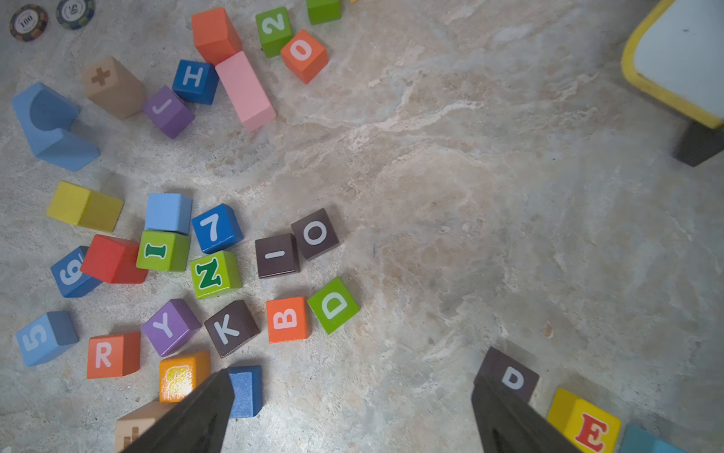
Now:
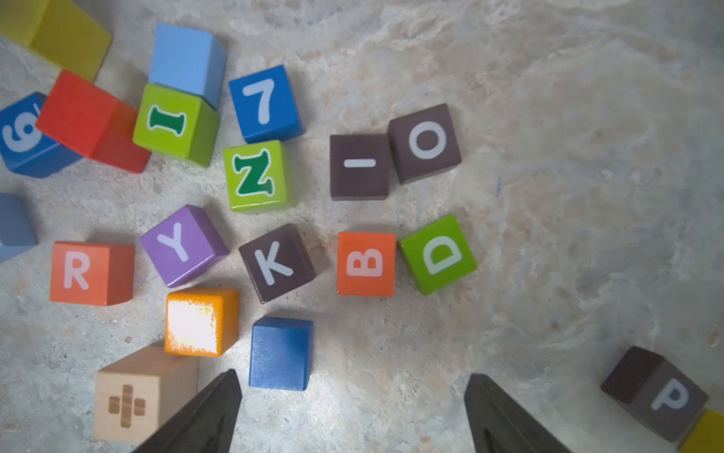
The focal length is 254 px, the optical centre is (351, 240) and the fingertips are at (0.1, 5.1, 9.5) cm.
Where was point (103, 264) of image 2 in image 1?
[120, 348]
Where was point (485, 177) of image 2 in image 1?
[364, 245]
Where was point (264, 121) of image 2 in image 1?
[214, 239]
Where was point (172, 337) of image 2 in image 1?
[164, 390]
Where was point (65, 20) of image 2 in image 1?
[96, 204]
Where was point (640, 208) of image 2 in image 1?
[473, 247]
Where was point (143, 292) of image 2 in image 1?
[146, 363]
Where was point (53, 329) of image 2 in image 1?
[88, 399]
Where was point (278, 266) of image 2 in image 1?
[229, 330]
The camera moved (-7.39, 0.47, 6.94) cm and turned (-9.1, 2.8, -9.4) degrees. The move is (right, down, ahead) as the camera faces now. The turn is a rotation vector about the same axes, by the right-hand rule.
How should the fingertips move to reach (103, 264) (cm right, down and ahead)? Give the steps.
Same point in image 1: (120, 348)
Lens distortion: small
With the camera's turn undone = (120, 348) rotated by (9.1, -2.8, 9.4) degrees = (95, 268)
Disparity in x = 95 − 103 = -8 px, too small to triangulate
Depth by eye ≈ 13.2 cm
Right of the camera = (x − centre x) × depth / focal length = (103 − 351) × 13.2 / 254 = -12.9 cm
Down from the camera = (y − centre y) × depth / focal length = (264 − 240) × 13.2 / 254 = 1.2 cm
From the fingertips = (right, down, depth) − fingertips = (-12.9, 1.2, 13.2) − (0.1, 5.1, 9.5) = (-13.0, -3.9, 3.7) cm
Would closing now pinch that exact spot? no
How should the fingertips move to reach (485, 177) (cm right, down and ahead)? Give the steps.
Same point in image 1: (364, 245)
Lens distortion: small
With the camera's turn undone = (364, 245) rotated by (9.1, -2.8, 9.4) degrees = (354, 206)
Disparity in x = 354 − 485 = -131 px
Pixels from centre = 354 − 351 = 3 px
Depth = (focal length × move right − pixels from centre × move ahead) / disparity = (254 × (-7.39) − 3 × 6.94) / (-131) = (-1877.06 − 20.82) / (-131) = -1897.88 / (-131) = 14.5 cm
Right of the camera ≈ 7.7 cm
Down from the camera ≈ -3.3 cm
From the fingertips = (right, down, depth) − fingertips = (7.7, -3.3, 14.5) − (0.1, 5.1, 9.5) = (7.6, -8.4, 5.0) cm
Would closing now pinch that exact spot? no
